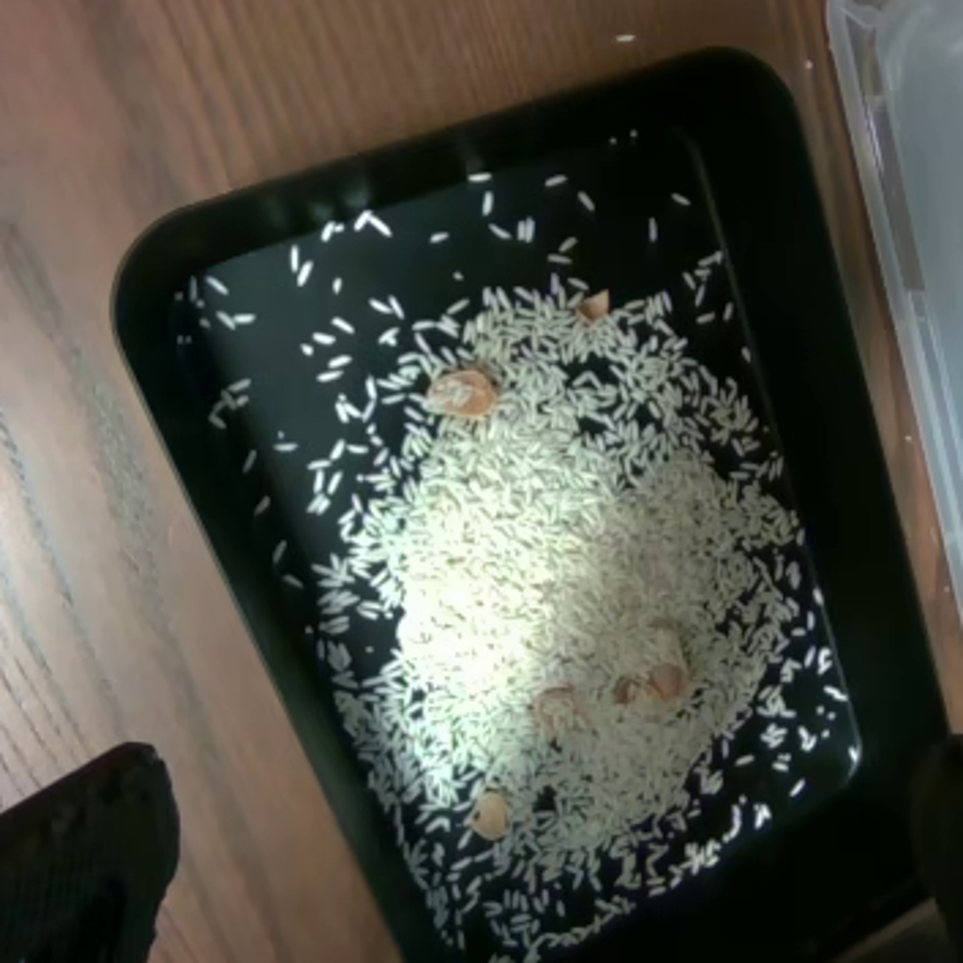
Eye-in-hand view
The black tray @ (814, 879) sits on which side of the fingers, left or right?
right
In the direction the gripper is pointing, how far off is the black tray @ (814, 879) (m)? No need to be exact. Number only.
0.15
